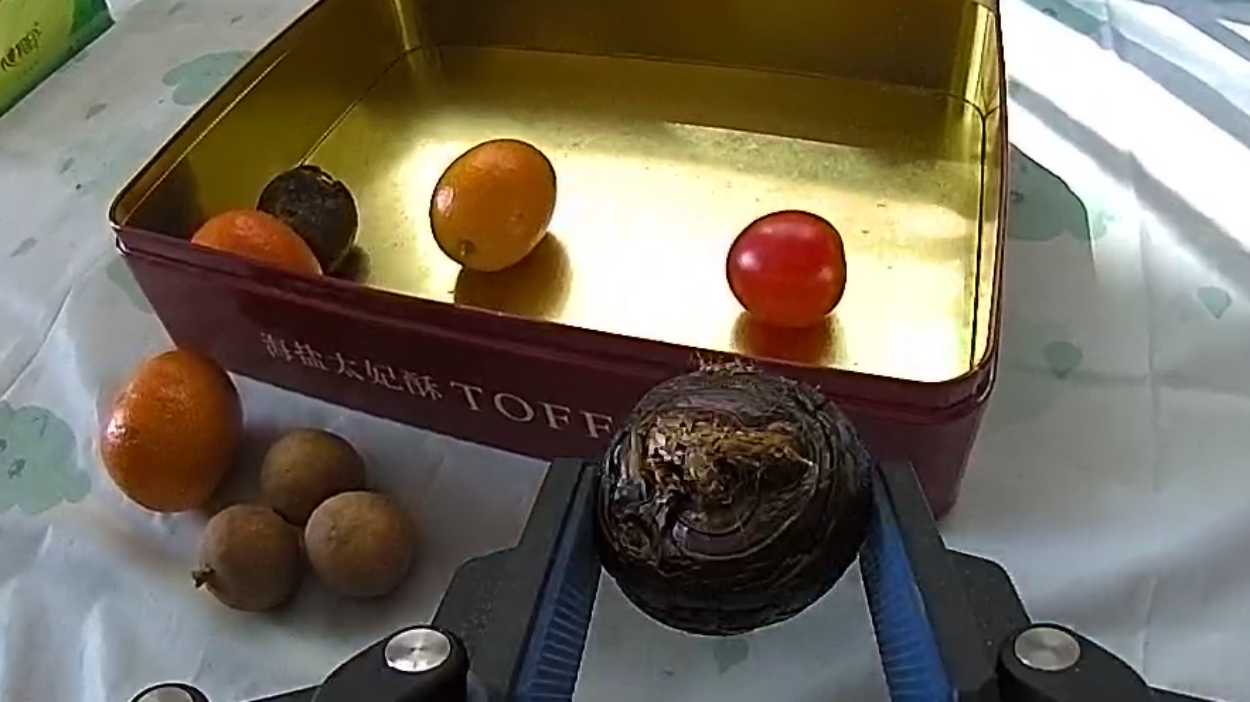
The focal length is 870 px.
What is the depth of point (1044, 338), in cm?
22.6
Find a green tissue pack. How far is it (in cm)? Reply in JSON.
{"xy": [23, 6], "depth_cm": 34.4}
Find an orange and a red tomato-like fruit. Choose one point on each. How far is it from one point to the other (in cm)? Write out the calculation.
Orange: at (171, 428), depth ≈ 17.4 cm
Red tomato-like fruit: at (786, 262), depth ≈ 21.7 cm
Difference in the image plane ≈ 15.2 cm
Depth difference = 21.7 - 17.4 = 4.3 cm
Distance = √(difference in the image plane² + depth difference²) = √(15.2² + 4.3²) = 15.8 cm
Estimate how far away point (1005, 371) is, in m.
0.219
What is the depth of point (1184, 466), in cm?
19.4
